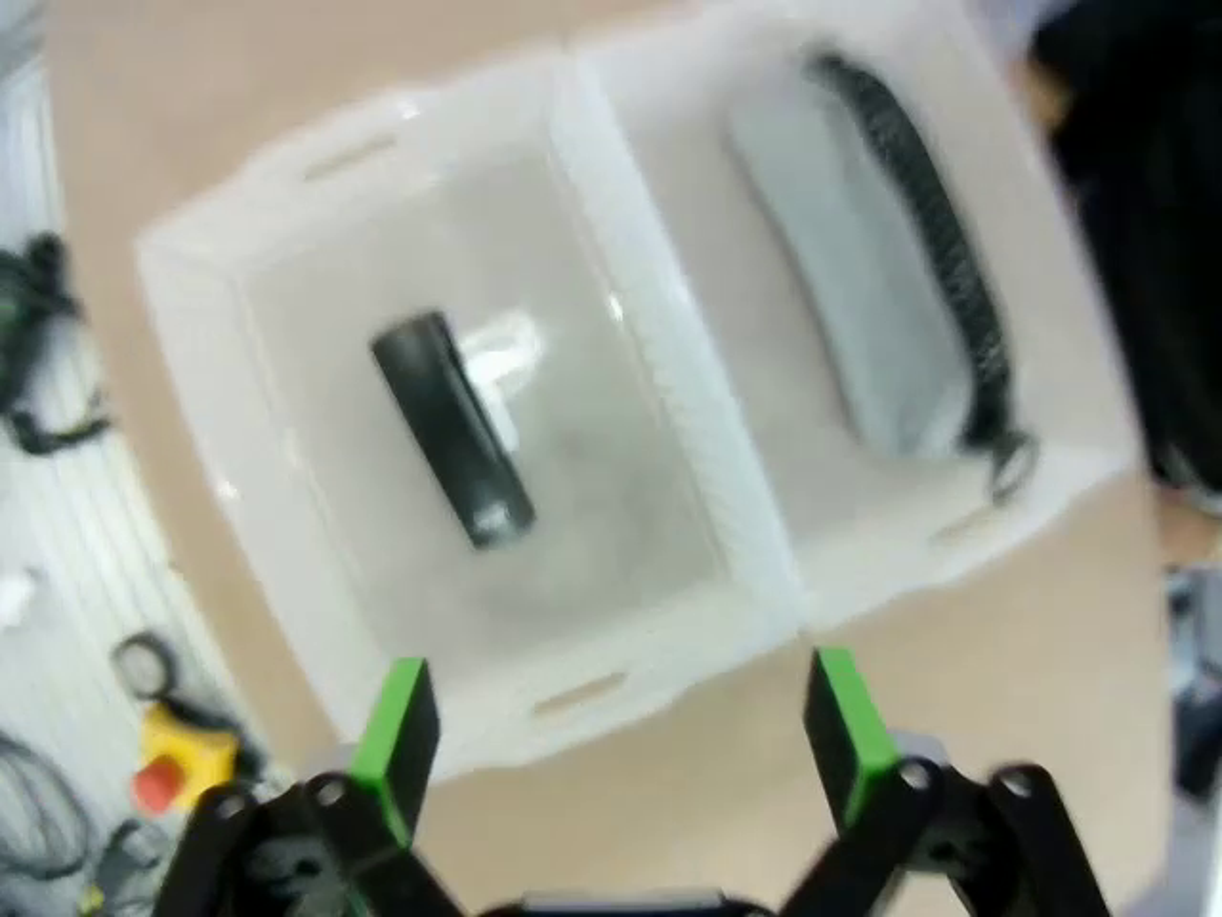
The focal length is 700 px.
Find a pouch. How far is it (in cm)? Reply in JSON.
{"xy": [863, 268], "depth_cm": 30.2}
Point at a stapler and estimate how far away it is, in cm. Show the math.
Position in the image: (453, 432)
Edges: (401, 320), (511, 539)
Size in pixels = sqrt((511 - 401)**2 + (539 - 320)**2) = 245 px
Physical size ~ 11.2 cm
Distance from the camera = focal length * physical size / size in pixels = 700 * 11.2 / 245 = 32.0 cm
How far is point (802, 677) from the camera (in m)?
0.377
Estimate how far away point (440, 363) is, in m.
0.293
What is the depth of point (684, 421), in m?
0.330
